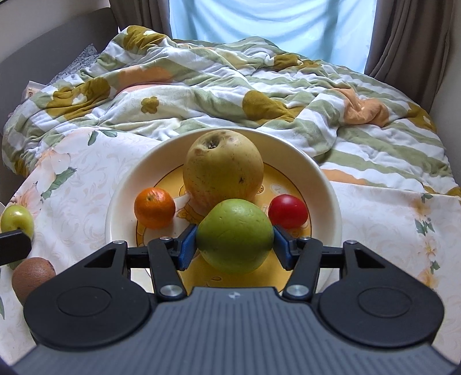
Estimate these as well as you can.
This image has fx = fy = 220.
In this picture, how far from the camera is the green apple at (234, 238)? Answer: About 11.2 cm.
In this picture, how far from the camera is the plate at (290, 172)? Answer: About 21.1 cm.
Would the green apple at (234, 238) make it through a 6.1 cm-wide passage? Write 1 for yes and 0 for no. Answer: 1
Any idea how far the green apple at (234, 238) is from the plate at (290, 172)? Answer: approx 12.0 cm
